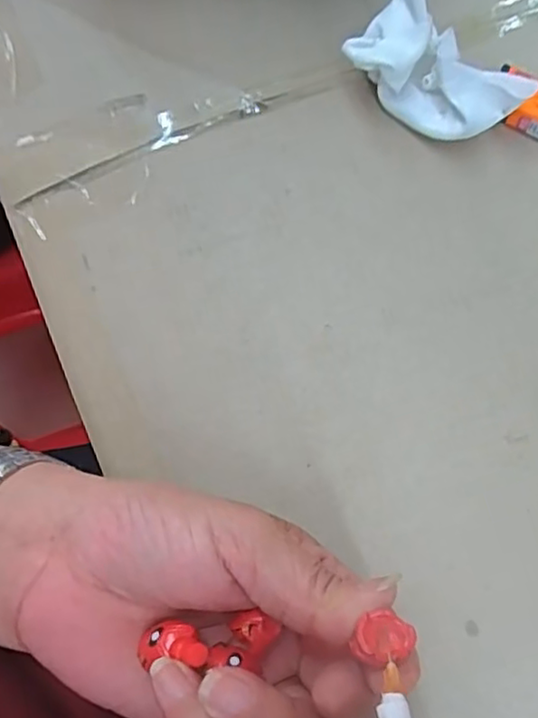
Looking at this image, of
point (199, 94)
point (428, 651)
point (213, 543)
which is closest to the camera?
point (213, 543)

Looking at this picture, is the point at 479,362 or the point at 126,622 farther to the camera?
the point at 479,362

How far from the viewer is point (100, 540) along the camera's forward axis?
18.9 cm

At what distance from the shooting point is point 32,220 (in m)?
0.318

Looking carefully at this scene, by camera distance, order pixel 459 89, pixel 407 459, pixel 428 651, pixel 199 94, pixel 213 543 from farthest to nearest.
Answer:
pixel 199 94, pixel 459 89, pixel 407 459, pixel 428 651, pixel 213 543

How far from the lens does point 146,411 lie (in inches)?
10.85

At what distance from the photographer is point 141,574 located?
182mm

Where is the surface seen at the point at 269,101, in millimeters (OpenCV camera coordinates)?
(2, -120, 323)

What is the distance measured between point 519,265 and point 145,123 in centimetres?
18.7

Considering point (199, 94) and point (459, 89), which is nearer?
point (459, 89)

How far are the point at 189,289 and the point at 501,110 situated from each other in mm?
158

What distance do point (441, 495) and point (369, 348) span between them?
0.233 feet

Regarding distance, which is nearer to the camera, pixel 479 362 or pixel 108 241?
pixel 479 362

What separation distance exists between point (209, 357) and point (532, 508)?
15.3cm

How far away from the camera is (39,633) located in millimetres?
186

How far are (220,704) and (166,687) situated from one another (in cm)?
1.7

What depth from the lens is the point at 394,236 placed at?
0.946ft

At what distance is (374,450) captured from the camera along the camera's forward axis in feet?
0.851

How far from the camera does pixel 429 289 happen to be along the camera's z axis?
28.0 cm

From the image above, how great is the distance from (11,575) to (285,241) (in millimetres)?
178

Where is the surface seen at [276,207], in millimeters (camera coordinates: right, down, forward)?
(5, -67, 300)

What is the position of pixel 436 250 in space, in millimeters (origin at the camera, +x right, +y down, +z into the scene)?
(76, -48, 286)

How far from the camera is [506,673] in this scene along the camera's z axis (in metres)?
0.221
